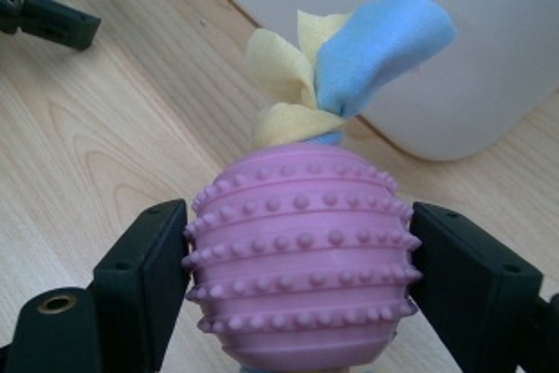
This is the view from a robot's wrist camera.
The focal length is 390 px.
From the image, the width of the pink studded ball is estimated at 0.05 m.
